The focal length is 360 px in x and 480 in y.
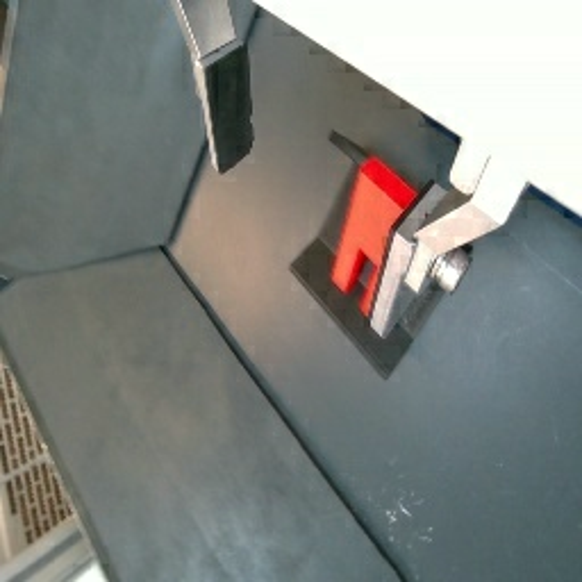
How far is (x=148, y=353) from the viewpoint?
16.77 inches

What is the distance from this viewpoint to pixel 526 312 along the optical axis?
0.919 feet

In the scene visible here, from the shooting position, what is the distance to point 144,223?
457 mm

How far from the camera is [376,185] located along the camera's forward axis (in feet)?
0.825

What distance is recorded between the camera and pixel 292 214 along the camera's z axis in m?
0.379

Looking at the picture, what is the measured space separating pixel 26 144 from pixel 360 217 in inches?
15.23

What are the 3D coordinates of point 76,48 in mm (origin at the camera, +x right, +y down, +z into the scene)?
(-220, -192, 370)

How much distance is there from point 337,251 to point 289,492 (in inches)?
7.64

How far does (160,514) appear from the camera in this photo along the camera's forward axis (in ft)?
1.193

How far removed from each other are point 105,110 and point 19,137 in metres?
0.102

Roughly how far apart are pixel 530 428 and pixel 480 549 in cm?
9.6

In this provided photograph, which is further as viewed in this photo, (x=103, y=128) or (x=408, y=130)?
(x=103, y=128)

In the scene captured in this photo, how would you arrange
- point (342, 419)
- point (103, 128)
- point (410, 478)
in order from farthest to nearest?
point (103, 128) > point (342, 419) > point (410, 478)

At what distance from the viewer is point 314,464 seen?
0.380 meters

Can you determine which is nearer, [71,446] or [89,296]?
[71,446]

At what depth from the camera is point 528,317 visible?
11.01 inches

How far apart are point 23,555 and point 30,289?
0.236 metres

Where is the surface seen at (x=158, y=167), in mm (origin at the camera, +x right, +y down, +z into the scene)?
(-153, -113, 430)

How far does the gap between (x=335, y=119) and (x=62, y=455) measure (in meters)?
0.395

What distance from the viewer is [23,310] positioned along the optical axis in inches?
17.69

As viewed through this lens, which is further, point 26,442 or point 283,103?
point 26,442

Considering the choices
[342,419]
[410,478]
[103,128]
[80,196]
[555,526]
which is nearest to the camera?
[555,526]

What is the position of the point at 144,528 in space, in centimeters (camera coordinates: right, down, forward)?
(-14.3, 18.2, 35.9)
